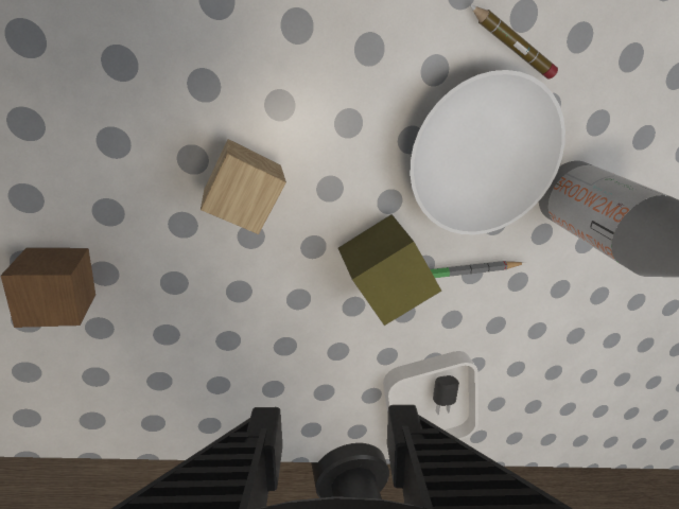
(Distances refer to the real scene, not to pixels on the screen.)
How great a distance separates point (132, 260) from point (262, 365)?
0.161 m

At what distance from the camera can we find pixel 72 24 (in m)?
0.288

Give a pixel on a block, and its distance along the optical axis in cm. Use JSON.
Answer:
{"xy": [243, 188], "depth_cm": 31.4}

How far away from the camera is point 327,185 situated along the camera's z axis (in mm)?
373

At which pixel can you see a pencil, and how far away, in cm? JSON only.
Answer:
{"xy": [474, 268], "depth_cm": 43.2}

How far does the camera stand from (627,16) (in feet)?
1.180

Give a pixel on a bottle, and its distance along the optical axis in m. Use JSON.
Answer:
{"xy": [616, 217], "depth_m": 0.336}

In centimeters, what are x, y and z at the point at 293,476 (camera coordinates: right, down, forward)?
(-19.3, 92.8, 186.6)

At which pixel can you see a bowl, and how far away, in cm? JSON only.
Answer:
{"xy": [487, 152], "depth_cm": 38.5}

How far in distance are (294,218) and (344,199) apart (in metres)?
0.046

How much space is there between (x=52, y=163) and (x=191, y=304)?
154mm

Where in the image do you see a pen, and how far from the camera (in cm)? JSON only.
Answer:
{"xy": [515, 41], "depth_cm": 34.0}

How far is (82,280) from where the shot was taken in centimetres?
34.1

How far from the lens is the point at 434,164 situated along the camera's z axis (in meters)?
0.379

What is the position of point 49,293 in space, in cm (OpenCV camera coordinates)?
(-20.8, 2.8, 32.1)

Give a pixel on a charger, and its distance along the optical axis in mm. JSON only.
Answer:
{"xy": [446, 391], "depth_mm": 484}

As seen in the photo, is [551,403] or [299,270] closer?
[299,270]

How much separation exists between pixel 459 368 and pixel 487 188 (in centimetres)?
21.2

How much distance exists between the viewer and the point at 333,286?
1.378 feet

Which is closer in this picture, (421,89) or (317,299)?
(421,89)

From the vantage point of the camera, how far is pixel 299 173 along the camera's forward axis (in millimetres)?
364

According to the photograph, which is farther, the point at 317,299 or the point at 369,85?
the point at 317,299

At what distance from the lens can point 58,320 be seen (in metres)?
0.332
